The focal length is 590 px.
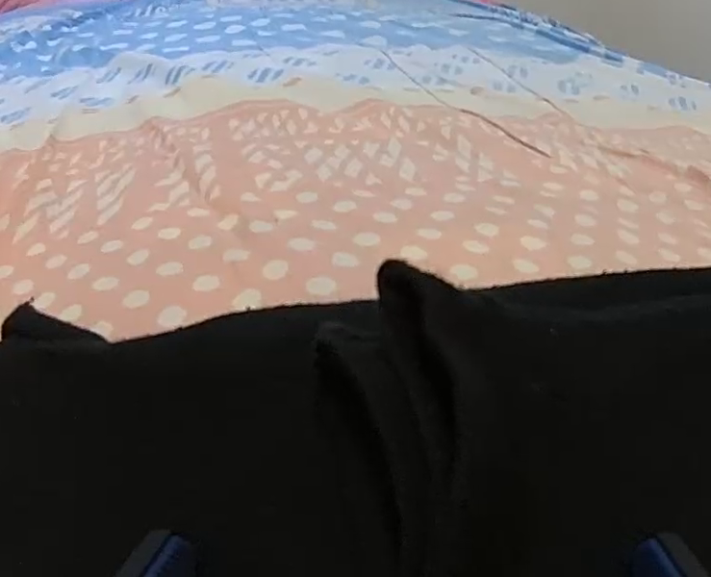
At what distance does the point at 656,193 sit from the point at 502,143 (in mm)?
97

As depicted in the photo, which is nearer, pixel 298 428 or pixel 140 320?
pixel 298 428

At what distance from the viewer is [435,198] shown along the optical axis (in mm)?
261

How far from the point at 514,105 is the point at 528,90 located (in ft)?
0.199

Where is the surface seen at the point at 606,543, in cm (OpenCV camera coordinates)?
(5.1, 5.1, 10.4)

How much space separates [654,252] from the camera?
8.97 inches

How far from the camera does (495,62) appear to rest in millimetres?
573

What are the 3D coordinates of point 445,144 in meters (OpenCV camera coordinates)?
(0.050, -0.084, 0.331)

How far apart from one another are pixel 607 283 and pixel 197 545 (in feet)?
0.468

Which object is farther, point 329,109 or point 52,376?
point 329,109

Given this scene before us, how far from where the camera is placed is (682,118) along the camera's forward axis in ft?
1.586

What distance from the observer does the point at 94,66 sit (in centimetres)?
51.7

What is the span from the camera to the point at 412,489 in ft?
0.333

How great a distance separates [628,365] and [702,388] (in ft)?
0.080

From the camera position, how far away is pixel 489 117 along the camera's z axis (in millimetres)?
397

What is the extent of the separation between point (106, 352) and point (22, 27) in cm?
95.5

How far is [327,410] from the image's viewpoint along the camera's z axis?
129mm

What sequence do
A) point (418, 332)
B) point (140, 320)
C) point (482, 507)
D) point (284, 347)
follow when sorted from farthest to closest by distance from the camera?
point (140, 320) > point (284, 347) > point (418, 332) > point (482, 507)

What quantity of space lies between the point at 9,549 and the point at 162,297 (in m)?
0.105

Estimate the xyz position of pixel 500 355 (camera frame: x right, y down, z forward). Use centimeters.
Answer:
(3.2, 1.4, 12.5)

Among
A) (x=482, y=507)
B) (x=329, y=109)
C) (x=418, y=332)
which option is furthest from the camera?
(x=329, y=109)

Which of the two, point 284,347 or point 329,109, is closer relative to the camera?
point 284,347

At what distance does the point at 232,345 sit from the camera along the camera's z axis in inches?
5.56
